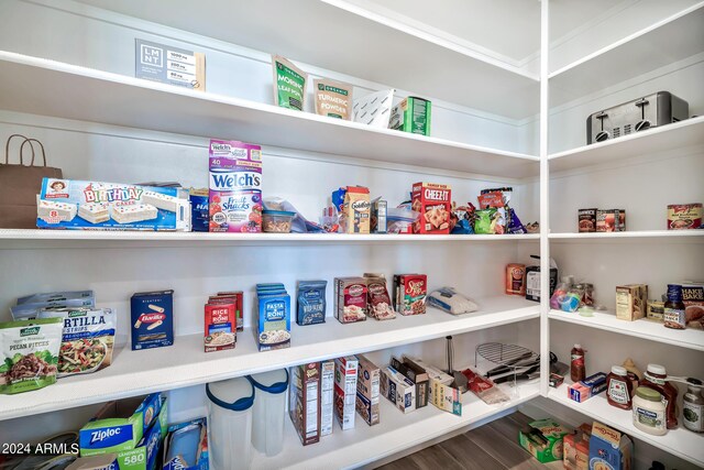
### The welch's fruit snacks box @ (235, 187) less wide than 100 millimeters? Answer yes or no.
No

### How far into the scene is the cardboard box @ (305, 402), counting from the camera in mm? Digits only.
1053

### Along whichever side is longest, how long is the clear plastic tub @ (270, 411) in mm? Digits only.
262

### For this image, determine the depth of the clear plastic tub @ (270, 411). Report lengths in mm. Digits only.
1029

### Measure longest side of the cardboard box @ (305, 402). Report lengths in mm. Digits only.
255

